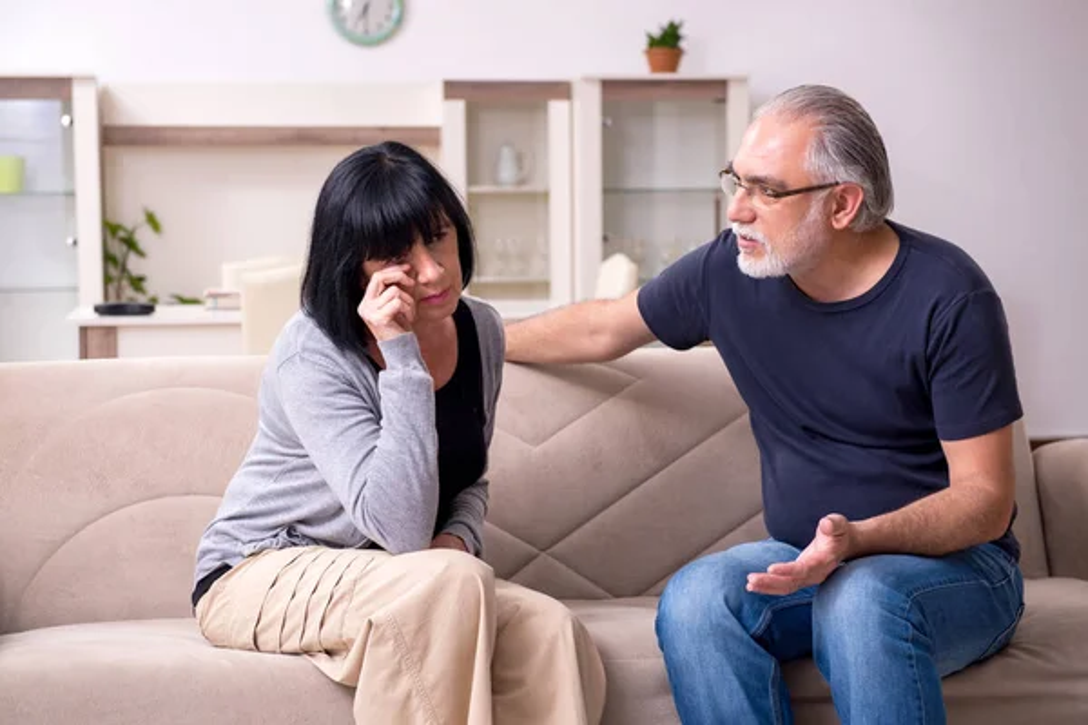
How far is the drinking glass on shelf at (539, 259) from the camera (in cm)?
595.3
